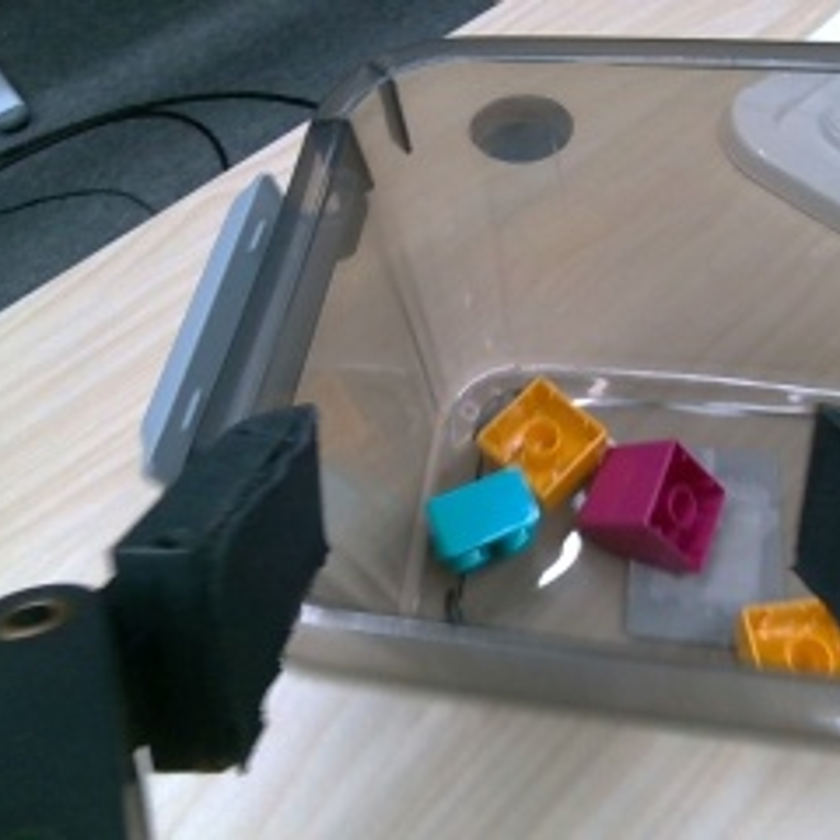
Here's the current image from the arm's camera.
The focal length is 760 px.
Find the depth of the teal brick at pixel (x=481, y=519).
24.2 cm
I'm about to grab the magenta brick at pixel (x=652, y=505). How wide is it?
4.4 cm
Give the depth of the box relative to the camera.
19.1 cm
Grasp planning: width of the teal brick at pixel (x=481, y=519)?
2.4 cm
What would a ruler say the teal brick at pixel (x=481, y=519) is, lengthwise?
3.6 cm
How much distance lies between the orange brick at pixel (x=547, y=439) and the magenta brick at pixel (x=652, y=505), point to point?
4.4 cm
